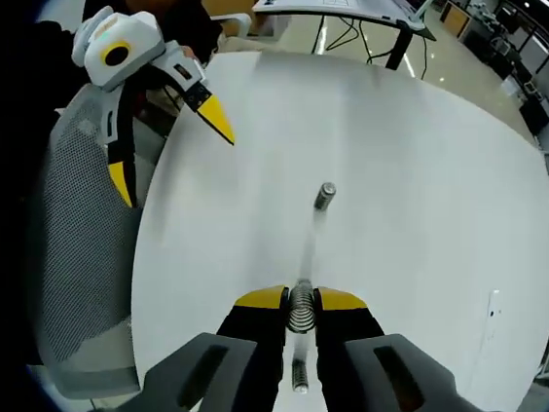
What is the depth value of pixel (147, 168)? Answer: 27.6 cm
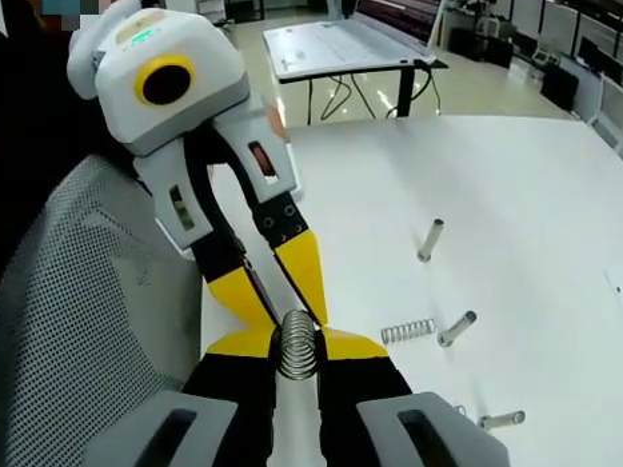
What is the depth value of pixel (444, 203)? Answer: 36.4 cm
